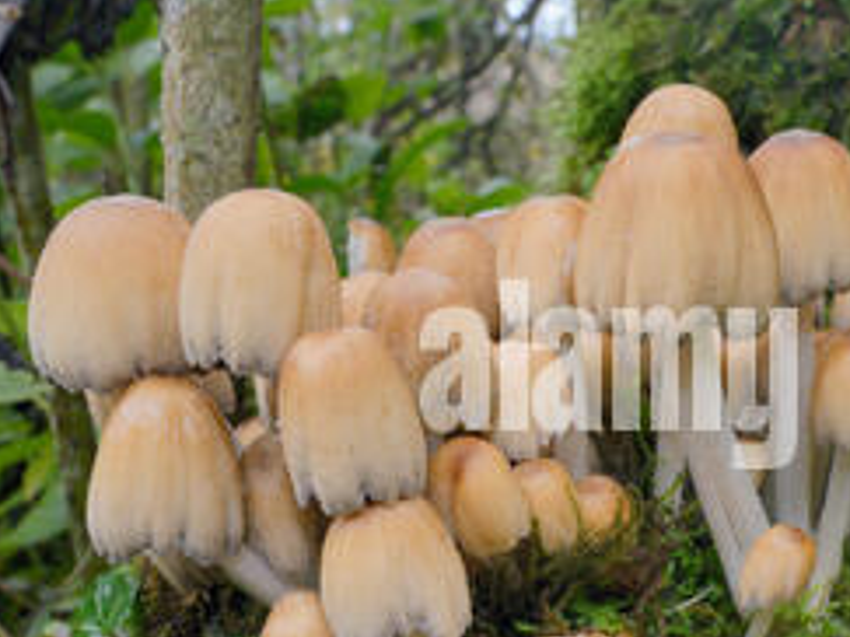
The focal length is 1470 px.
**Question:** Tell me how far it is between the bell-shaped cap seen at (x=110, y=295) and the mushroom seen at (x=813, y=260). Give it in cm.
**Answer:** 11 cm

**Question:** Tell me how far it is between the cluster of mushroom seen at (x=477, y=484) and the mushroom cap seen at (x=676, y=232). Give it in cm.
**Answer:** 5 cm

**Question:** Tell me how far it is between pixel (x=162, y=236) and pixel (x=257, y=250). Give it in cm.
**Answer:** 2 cm

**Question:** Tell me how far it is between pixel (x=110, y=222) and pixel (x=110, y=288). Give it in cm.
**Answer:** 1 cm

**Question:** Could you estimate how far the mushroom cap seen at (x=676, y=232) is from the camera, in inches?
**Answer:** 9 in

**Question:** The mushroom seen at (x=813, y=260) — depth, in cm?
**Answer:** 24 cm

